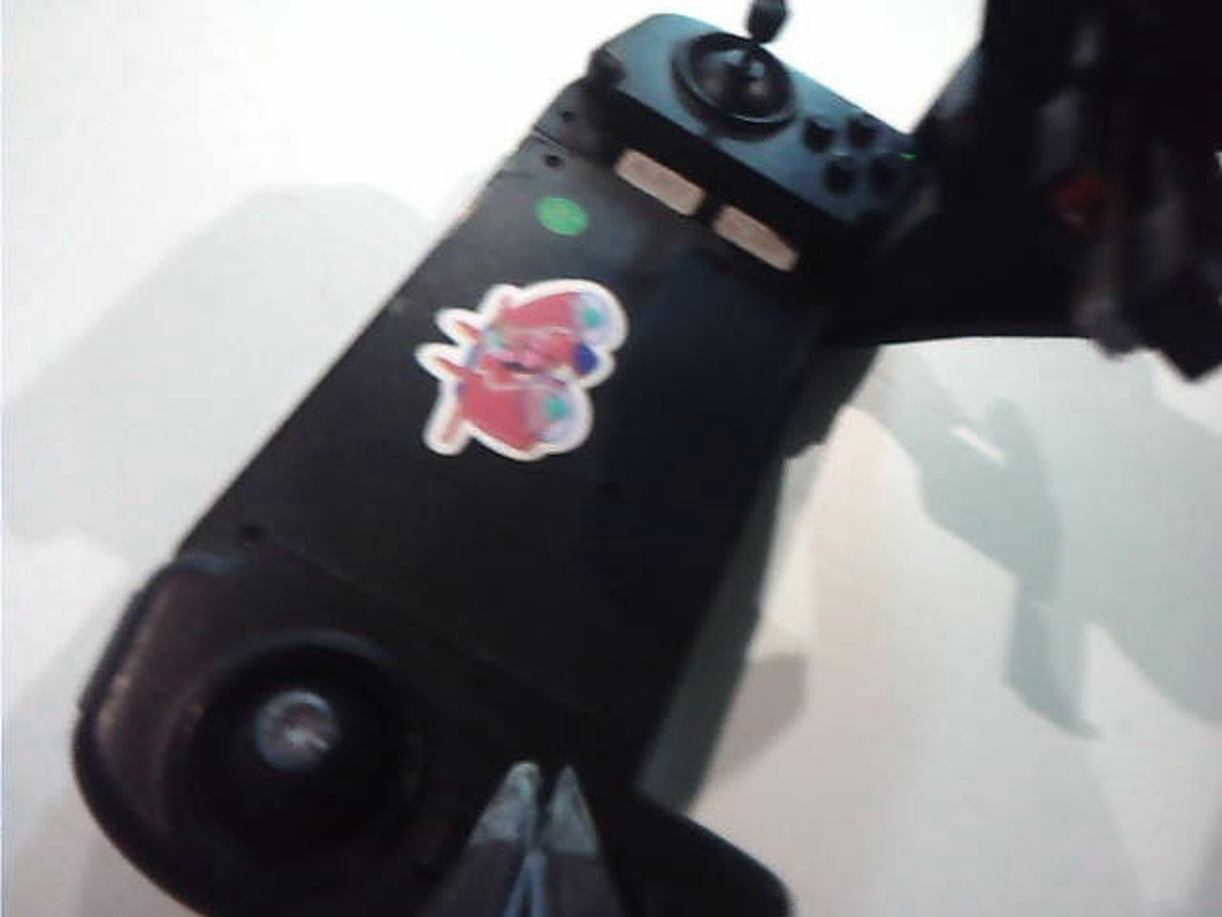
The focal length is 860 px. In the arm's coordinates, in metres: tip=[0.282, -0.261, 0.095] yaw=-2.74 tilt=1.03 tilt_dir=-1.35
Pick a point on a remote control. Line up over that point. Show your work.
Remote control: pixel (573, 478)
Spot straight below the gripper: (453, 852)
Gap right in the image ≈ 0.010 m
Gap up in the image ≈ 0.059 m
Image right, in the arm's axes = (cos(yaw), sin(yaw)) = (cos(-2.74), sin(-2.74)) = (-0.920, -0.391)
Image up, in the arm's axes = (-sin(yaw), cos(yaw)) = (0.391, -0.920)
Move = gap right × image right + gap up × image up = 0.010 × (-0.920, -0.391) + 0.059 × (0.391, -0.920) = (0.014, -0.058) m
Target = tip + move = (0.282, -0.261) + (0.014, -0.058) = (0.296, -0.319) m
Distance to move = √(0.014² + (-0.058)²) = 0.060 m
Lined up to begin with (within 0.02 m)? 0.060 ≥ 0.02, so no
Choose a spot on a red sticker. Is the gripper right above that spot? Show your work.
Red sticker: pixel (520, 367)
Spot straight below the gripper: (453, 852)
Gap right in the image ≈ -0.002 m
Gap up in the image ≈ 0.080 m
Image right, in the arm's axes = (cos(yaw), sin(yaw)) = (cos(-2.74), sin(-2.74)) = (-0.920, -0.391)
Image up, in the arm's axes = (-sin(yaw), cos(yaw)) = (0.391, -0.920)
Move = gap right × image right + gap up × image up = -0.002 × (-0.920, -0.391) + 0.080 × (0.391, -0.920) = (0.033, -0.073) m
Target = tip + move = (0.282, -0.261) + (0.033, -0.073) = (0.315, -0.334) m
Distance to move = √(0.033² + (-0.073)²) = 0.080 m
Lined up (within 0.02 m)? 0.080 ≥ 0.02, so no
